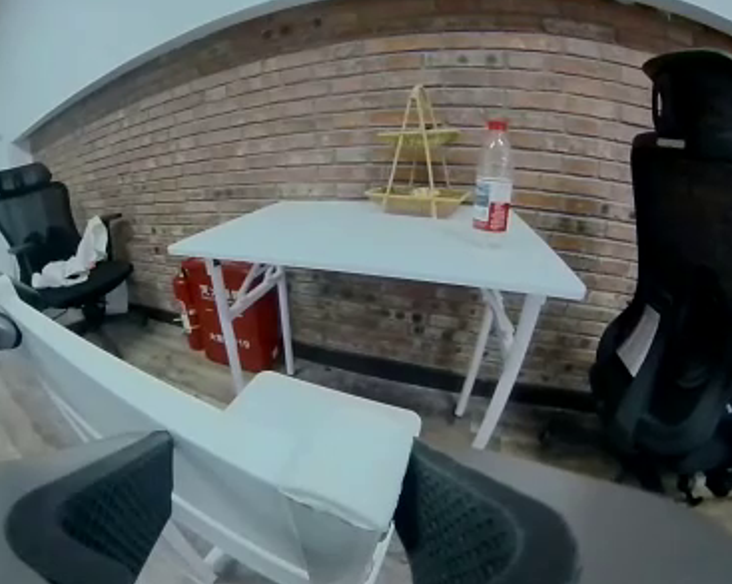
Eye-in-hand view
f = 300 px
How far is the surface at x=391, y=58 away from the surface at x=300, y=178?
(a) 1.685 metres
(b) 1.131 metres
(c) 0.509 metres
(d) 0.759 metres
c
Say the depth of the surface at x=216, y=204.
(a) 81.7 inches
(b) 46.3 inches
b
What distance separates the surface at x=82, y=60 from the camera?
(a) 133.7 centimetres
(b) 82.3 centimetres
b
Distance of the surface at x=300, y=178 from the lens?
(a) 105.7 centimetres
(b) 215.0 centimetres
a
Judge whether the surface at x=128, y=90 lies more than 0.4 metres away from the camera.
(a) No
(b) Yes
b
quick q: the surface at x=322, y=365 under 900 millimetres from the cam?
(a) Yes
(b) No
b
